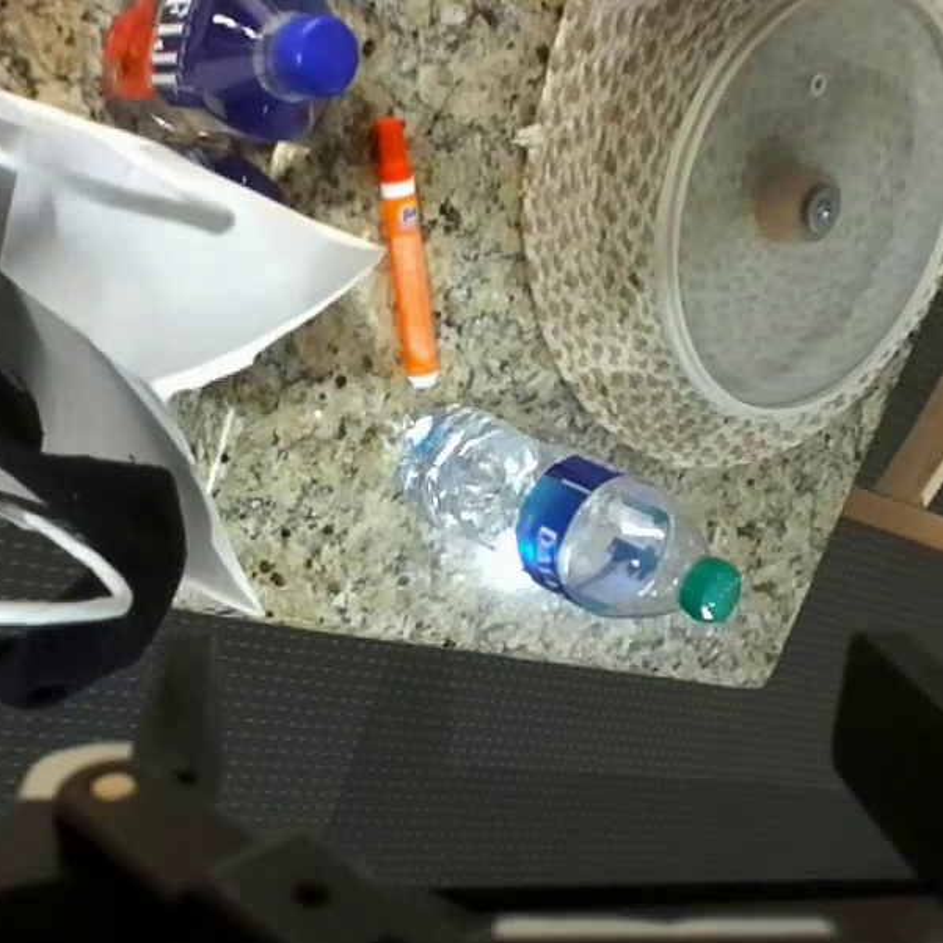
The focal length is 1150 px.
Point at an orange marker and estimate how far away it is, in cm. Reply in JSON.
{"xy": [396, 170], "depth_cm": 53.6}
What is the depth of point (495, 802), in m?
2.19
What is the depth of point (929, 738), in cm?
13.7
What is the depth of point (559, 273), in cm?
61.6
